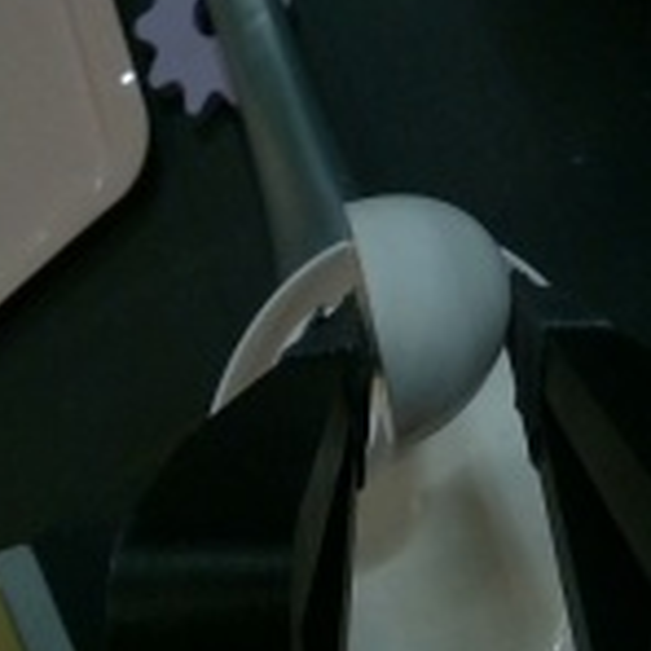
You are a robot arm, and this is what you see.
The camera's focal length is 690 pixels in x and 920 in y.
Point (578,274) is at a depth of 20.7 cm.
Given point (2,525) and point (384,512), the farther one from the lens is point (2,525).
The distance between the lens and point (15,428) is 24.3 cm.
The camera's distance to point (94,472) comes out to 23.5 cm.
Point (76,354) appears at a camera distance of 24.1 cm.
